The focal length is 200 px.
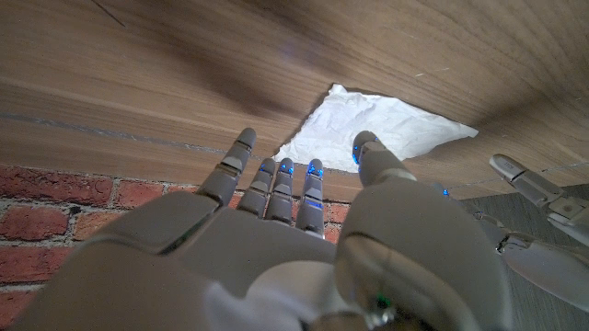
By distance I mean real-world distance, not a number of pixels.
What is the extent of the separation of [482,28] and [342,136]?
0.496 feet

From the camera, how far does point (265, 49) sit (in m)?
0.14

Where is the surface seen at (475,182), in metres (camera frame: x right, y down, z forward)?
(0.420, 0.021, 0.485)

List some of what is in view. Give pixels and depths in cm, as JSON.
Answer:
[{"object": "tissue", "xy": [382, 124], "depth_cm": 23.4}]

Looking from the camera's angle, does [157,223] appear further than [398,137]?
No

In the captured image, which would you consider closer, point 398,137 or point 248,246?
point 248,246

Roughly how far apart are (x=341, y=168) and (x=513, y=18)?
0.28 metres

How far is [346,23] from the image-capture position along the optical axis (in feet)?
0.42

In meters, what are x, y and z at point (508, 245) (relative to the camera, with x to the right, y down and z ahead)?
(0.221, 0.070, 0.215)

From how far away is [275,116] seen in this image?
225 millimetres

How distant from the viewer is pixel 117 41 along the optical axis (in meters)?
0.14

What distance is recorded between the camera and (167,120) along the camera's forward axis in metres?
0.24

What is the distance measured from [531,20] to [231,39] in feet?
0.61

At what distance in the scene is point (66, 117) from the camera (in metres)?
0.23

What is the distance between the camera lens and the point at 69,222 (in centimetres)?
41.3

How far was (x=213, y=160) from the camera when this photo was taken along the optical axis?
358mm

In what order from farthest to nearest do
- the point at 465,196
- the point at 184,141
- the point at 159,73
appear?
the point at 465,196 → the point at 184,141 → the point at 159,73

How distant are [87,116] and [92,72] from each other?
93mm
